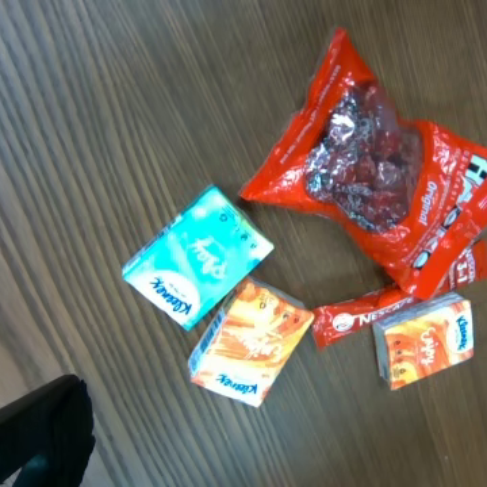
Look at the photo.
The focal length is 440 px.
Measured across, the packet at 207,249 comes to 51 mm.
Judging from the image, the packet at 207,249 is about 71 mm long.
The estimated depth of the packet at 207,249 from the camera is 253 mm.
